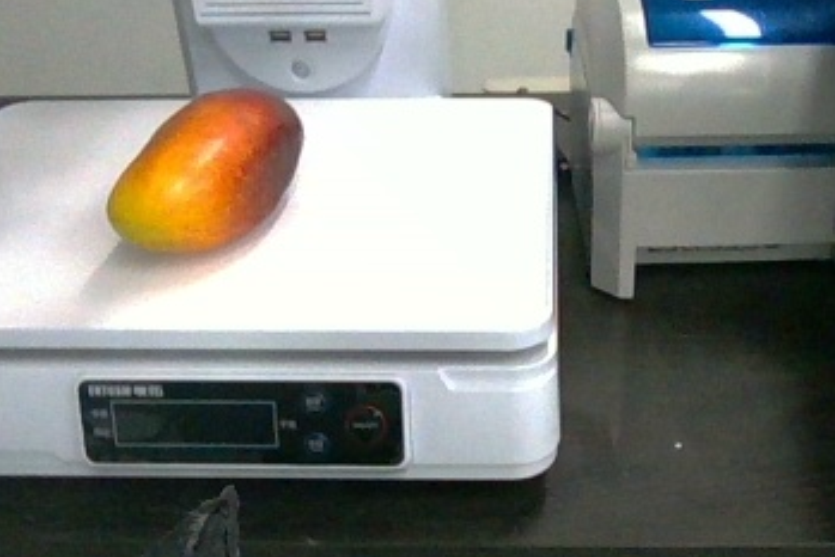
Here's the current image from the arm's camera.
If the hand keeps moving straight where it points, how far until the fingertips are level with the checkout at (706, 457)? 28.1 cm.
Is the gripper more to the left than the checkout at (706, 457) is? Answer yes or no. Yes.
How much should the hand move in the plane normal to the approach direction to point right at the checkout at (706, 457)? Right 6.6 cm, then down 21.6 cm.
